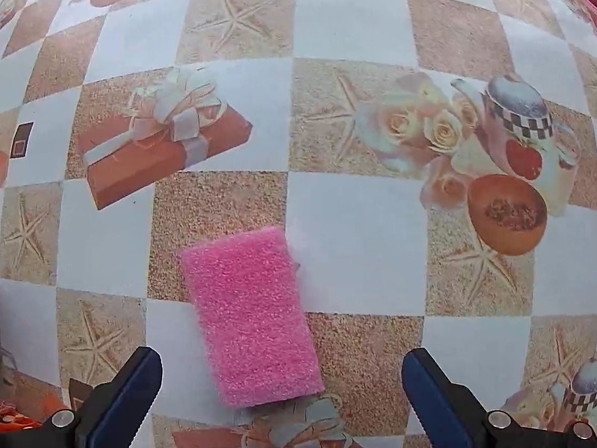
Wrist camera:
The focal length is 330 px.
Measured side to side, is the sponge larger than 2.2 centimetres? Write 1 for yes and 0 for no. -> 1
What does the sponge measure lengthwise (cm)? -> Around 7.9 centimetres, longest side.
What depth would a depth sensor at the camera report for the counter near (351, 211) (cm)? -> I'd estimate 15.8 centimetres.
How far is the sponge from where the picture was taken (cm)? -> Its depth is about 14.3 centimetres.
